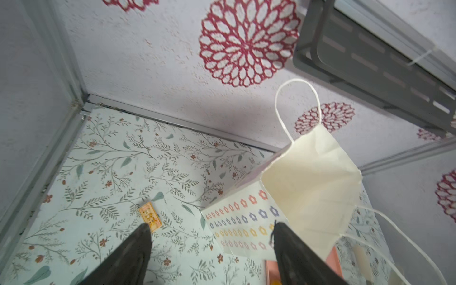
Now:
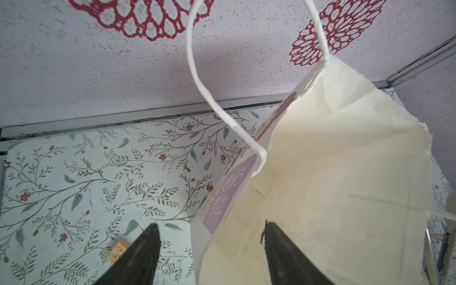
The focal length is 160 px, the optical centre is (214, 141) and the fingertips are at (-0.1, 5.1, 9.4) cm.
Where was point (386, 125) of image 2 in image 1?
[342, 169]
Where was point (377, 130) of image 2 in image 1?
[340, 171]
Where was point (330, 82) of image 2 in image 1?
[319, 138]
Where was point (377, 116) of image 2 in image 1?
[339, 163]
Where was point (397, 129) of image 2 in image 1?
[348, 172]
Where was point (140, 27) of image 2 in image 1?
[222, 75]
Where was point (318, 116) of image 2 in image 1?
[309, 157]
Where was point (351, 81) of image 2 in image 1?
[330, 140]
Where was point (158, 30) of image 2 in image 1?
[229, 80]
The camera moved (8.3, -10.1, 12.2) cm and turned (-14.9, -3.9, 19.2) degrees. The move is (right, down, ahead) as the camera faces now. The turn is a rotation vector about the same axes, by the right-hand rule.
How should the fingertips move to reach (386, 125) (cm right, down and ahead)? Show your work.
In image 1: (342, 169)
Lens distortion: small, but non-square pixels can throw off triangulation
Estimated depth ≈ 16.0 cm
Right of the camera = (x - centre x) × depth / focal length = (386 - 214) × 16.0 / 160 = 17.2 cm
Down from the camera = (y - centre y) × depth / focal length = (125 - 141) × 16.0 / 160 = -1.6 cm
From the fingertips = (right, down, depth) - fingertips = (17.2, -1.6, 16.0) - (-0.1, 5.1, 9.4) = (17.3, -6.7, 6.6) cm
Would closing now pinch that exact spot? no
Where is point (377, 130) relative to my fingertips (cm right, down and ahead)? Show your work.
In image 1: (340, 171)
Lens distortion: small, but non-square pixels can throw off triangulation
Estimated depth ≈ 16.7 cm
Right of the camera ≈ 17.2 cm
Down from the camera ≈ -1.1 cm
From the fingertips = (right, down, depth) - fingertips = (17.2, -1.1, 16.7) - (-0.1, 5.1, 9.4) = (17.3, -6.2, 7.3) cm
Would closing now pinch that exact spot? no
